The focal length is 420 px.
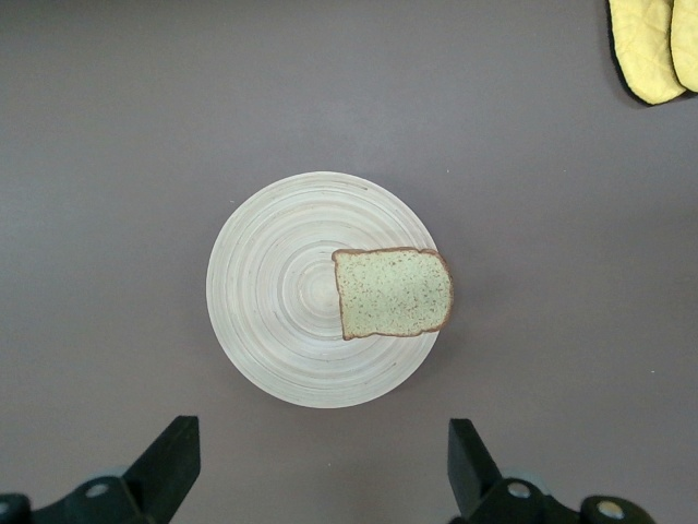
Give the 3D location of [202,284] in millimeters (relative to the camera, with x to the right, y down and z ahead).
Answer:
(-202, 24, 568)

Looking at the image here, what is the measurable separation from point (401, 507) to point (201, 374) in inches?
13.42

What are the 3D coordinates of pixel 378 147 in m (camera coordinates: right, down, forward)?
(0.034, -0.150, 0.535)

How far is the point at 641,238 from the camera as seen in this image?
0.533m

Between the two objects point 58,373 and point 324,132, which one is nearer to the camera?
point 324,132

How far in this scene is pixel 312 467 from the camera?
598 mm

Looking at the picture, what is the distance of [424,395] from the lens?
0.578m

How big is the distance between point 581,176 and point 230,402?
553 millimetres

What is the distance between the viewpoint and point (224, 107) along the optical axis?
0.533m

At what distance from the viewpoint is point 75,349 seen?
584 mm

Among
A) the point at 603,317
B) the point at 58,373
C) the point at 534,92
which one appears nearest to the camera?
the point at 534,92

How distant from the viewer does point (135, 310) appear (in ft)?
1.884

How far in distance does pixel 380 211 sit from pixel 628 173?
31.6 cm

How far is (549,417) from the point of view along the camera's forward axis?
1.880 ft

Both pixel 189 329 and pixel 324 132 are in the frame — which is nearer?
pixel 324 132

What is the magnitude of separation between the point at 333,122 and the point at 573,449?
54.6 cm

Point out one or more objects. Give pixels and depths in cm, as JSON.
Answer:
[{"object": "yellow mitts", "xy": [652, 45], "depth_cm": 49.5}]

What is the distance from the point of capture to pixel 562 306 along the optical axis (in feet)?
1.808
